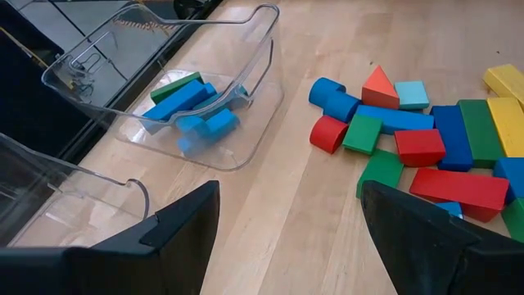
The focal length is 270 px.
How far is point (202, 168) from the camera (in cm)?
30.3
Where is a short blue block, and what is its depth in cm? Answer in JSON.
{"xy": [326, 86], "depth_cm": 31.1}
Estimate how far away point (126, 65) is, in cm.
41.4
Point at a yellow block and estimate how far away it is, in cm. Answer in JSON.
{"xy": [504, 107], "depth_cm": 25.1}
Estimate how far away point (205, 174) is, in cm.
29.8
